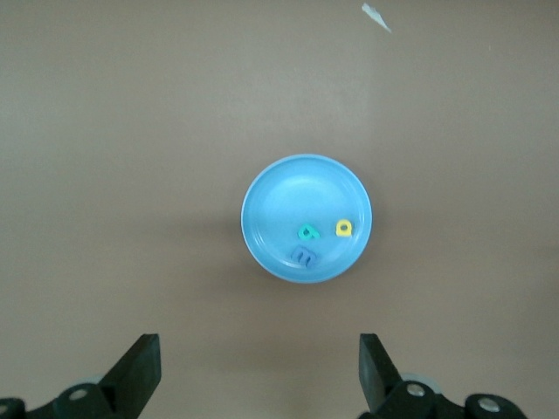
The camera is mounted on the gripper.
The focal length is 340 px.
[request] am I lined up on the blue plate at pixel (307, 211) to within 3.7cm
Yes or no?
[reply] no
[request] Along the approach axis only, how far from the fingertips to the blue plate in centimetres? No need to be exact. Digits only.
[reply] 37
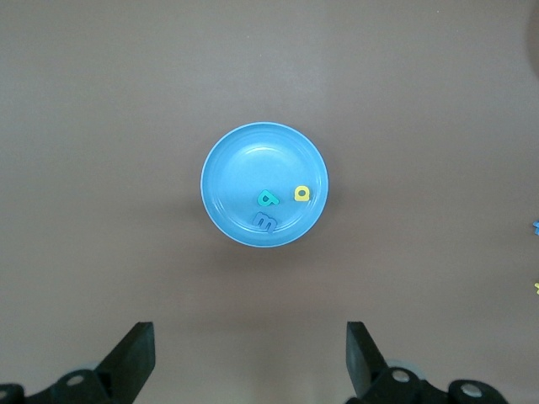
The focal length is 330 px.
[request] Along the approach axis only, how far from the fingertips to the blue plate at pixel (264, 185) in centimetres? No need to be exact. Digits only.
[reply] 37
